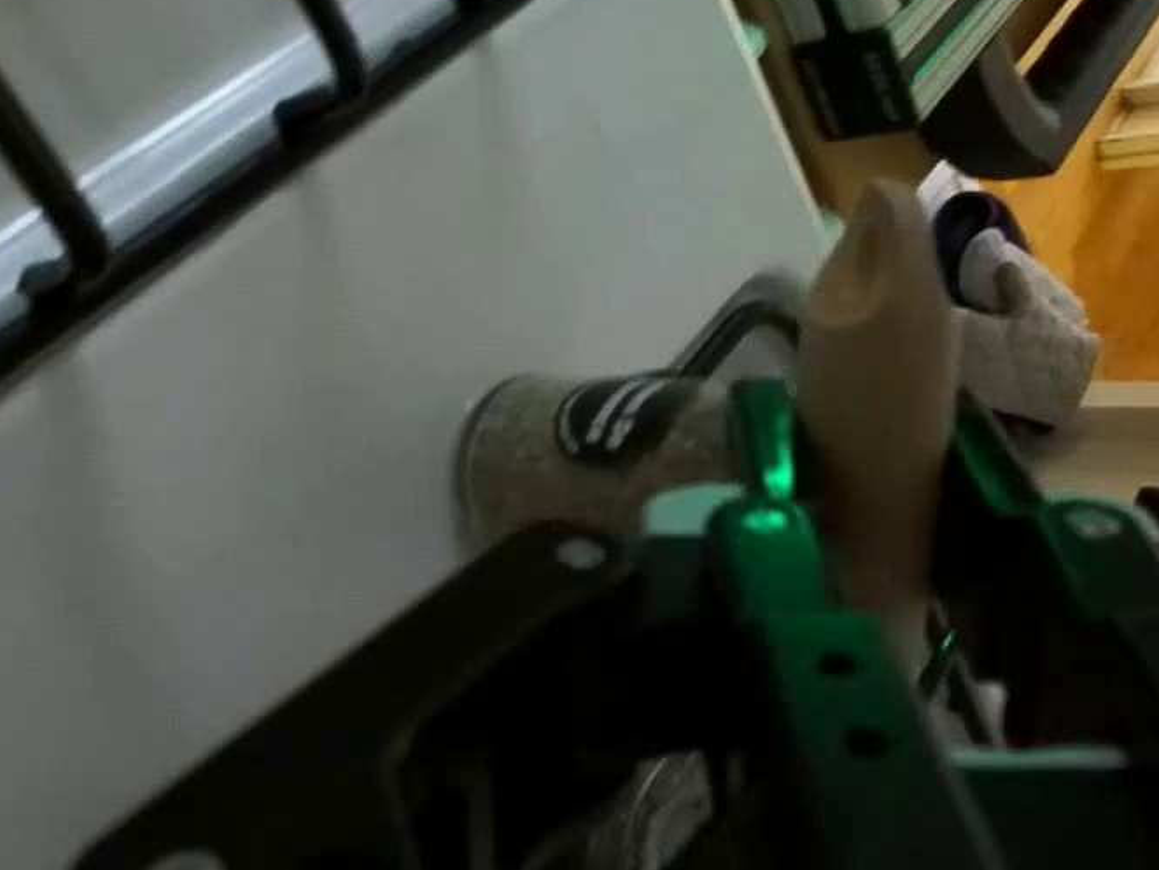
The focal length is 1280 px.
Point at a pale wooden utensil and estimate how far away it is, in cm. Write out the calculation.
Location: (881, 343)
Opposite edges: (802, 419), (952, 432)
Size in the image = sqrt((952 - 802)^2 + (432 - 419)^2) = 151 px
Actual size: about 1.7 cm
Depth = focal length * actual size / size in the image = 1280 * 1.7 / 151 = 14.4 cm
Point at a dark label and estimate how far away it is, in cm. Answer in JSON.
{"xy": [587, 445], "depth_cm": 24.7}
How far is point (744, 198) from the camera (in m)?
0.349
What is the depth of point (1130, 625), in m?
0.102
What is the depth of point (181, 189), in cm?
24.3
